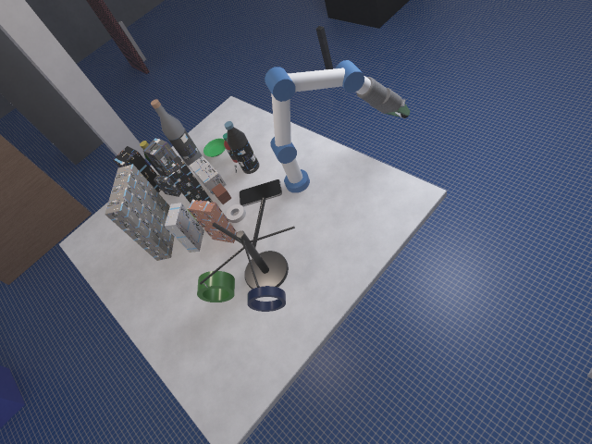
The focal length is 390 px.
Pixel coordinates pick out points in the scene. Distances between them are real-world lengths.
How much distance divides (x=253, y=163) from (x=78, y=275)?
5.101 feet

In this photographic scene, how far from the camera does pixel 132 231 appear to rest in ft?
4.08

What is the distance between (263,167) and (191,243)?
40.8cm

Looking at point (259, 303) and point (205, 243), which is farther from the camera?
point (205, 243)

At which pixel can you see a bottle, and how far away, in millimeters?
(241, 149), 1414 millimeters

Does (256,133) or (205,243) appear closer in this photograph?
(205,243)

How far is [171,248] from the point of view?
1396 mm

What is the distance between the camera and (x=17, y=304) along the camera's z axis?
2374mm

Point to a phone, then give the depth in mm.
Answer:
(259, 191), 1435 mm

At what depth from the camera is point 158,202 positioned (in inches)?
54.20

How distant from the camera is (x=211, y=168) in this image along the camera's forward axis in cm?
148.4

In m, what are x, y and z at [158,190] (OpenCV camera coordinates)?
(-0.554, -0.129, 1.589)

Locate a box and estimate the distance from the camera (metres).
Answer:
(167, 185), 1.498 metres

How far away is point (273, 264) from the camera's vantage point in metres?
1.23

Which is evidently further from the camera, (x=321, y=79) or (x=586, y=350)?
(x=586, y=350)

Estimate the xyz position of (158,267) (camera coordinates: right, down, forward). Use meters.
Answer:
(-0.478, 0.159, 1.371)

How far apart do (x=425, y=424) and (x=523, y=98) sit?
5.953 feet

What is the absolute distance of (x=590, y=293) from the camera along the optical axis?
5.102 ft

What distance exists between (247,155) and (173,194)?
0.35 metres

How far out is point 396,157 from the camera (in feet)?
7.29
